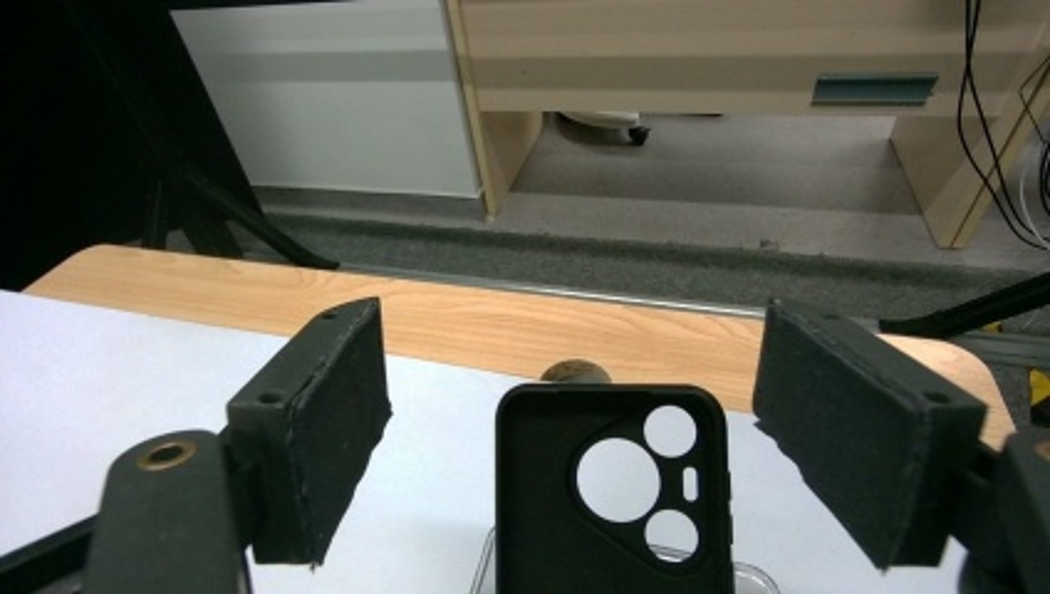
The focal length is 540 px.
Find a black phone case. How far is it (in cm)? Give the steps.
Position in the image: (565, 550)
Endpoints: (496, 488), (729, 488)
Size in pixels = 729 - 496 = 233 px
True size ≈ 7.9 cm
Distance from the camera = focal length * true size / size in pixels = 540 * 7.9 / 233 = 18.3 cm
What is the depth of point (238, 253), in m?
1.552
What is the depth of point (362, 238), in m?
1.620
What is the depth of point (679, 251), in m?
1.411
